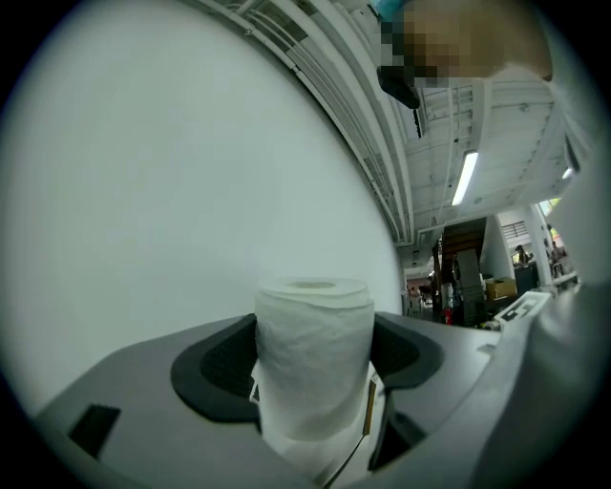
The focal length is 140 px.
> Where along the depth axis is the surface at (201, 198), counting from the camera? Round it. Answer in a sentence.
The camera depth at the surface at (201, 198) is 22 cm.
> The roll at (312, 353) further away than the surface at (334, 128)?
no
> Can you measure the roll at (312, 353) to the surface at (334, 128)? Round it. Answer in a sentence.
The distance of the roll at (312, 353) from the surface at (334, 128) is about 159 cm.
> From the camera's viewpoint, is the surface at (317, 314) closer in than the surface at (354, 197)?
yes
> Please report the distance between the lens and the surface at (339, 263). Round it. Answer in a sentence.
Seen from the camera, the surface at (339, 263) lies at a depth of 61 cm.
